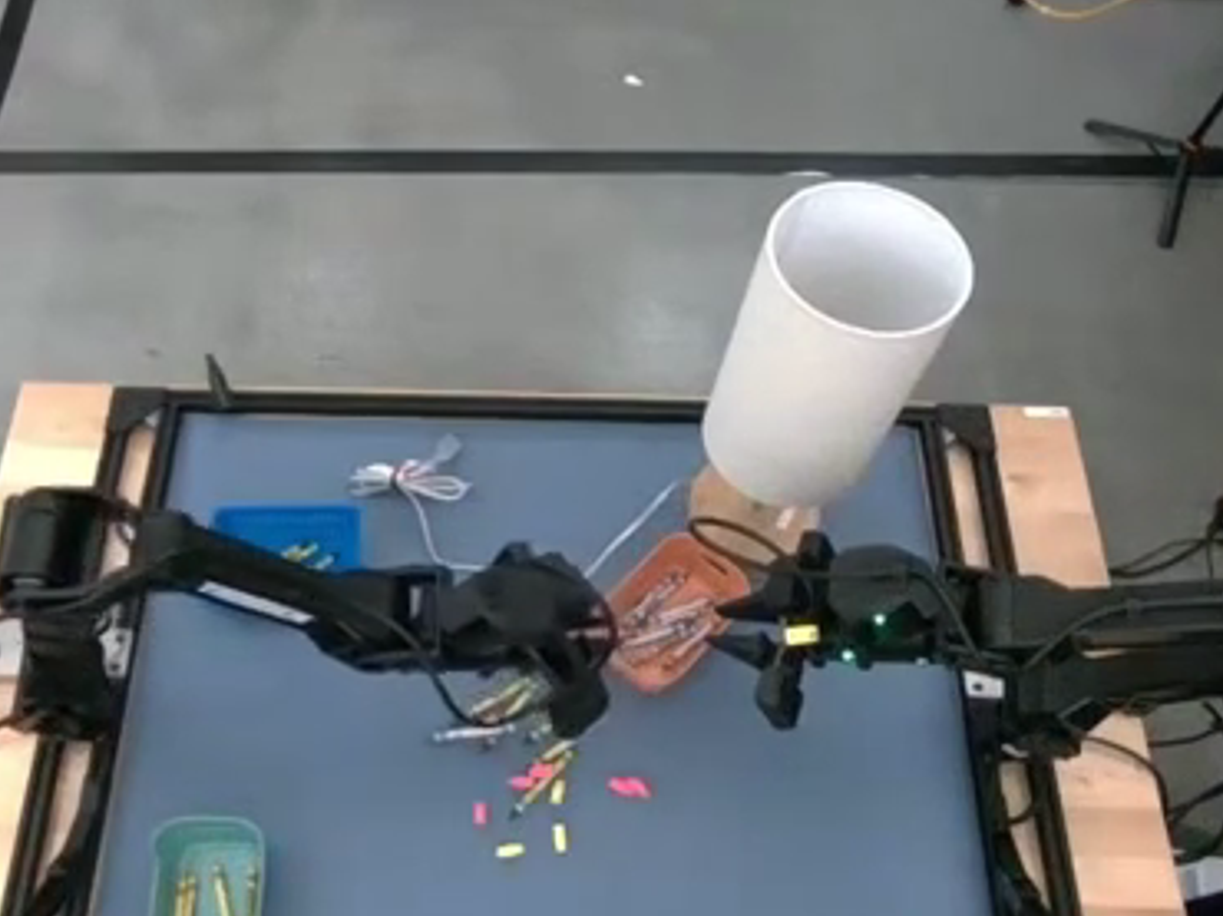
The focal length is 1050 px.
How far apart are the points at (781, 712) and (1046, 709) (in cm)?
23.4
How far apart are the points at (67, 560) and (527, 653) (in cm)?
37.1
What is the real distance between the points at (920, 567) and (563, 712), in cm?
30.9
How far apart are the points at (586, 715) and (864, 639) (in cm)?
23.8
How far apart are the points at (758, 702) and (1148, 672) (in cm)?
31.4
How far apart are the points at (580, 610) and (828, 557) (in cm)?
24.1
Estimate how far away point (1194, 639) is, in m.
0.751
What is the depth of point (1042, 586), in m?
0.803
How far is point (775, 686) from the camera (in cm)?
87.2
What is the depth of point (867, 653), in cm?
87.4
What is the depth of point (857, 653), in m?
0.880
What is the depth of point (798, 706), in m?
0.891
